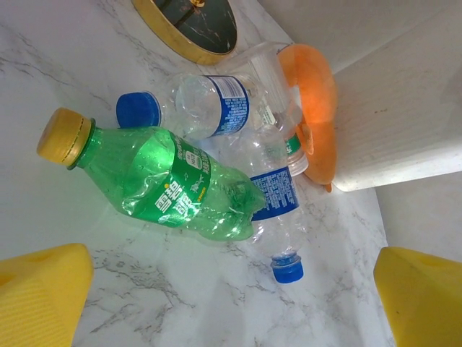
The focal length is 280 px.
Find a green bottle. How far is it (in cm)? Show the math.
Position in the image: (159, 180)
Endpoints: (45, 128), (250, 217)
Span in pixels = sqrt((250 - 45)^2 + (217 - 128)^2) = 223 px
Actual span: about 14.2 cm
Depth = focal length * actual span / span in pixels = 280 * 14.2 / 223 = 17.8 cm
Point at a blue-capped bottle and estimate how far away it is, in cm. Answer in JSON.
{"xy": [199, 108], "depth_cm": 22.4}
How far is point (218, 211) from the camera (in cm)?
19.1
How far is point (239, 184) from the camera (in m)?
0.21
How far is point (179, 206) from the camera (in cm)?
17.6
